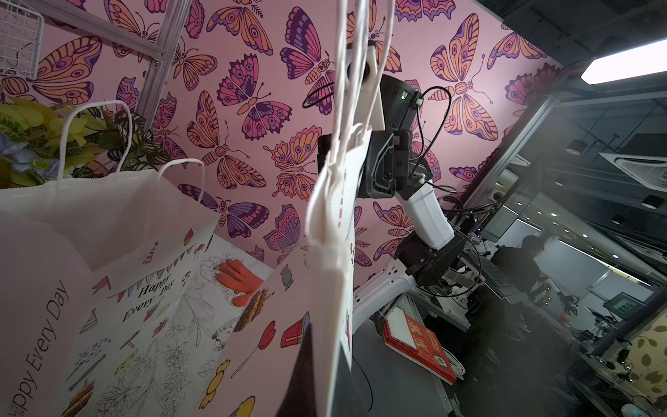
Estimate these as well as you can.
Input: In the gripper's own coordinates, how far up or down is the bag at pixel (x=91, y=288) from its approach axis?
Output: 3.2in down
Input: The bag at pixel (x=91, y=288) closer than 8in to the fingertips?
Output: Nope
